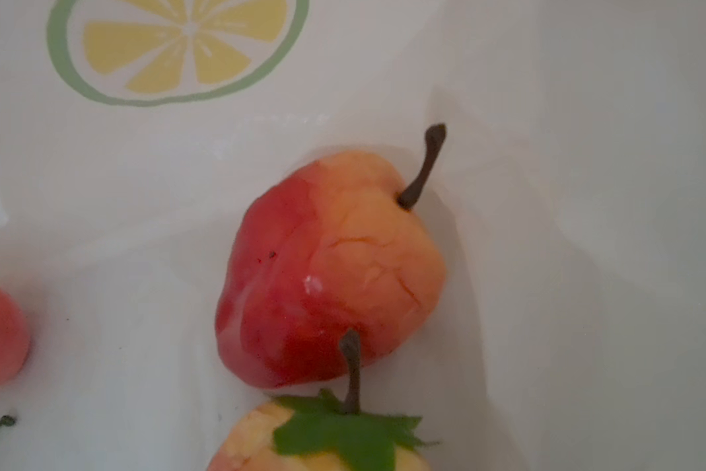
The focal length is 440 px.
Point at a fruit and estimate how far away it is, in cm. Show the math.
Location: (333, 266)
Edge pixels: (309, 163), (367, 362)
Size in the image = sqrt((367 - 309)**2 + (362 - 163)**2) = 207 px
Actual size ~ 5.3 cm
Distance = focal length * actual size / size in the image = 440 * 5.3 / 207 = 11.3 cm
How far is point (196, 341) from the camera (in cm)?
15.6
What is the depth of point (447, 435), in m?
0.126
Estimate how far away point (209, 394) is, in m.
0.149
